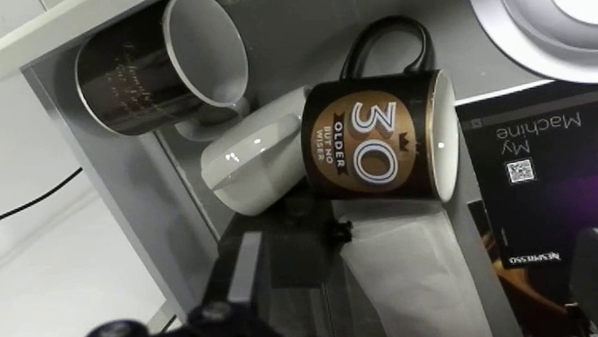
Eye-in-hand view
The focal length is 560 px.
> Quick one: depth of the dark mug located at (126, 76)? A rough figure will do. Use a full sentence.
The dark mug located at (126, 76) appears at a camera distance of 40cm.
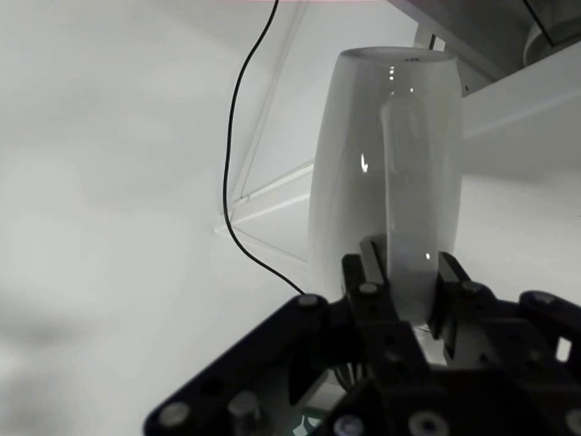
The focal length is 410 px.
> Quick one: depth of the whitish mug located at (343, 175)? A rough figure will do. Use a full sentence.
The whitish mug located at (343, 175) appears at a camera distance of 17cm.
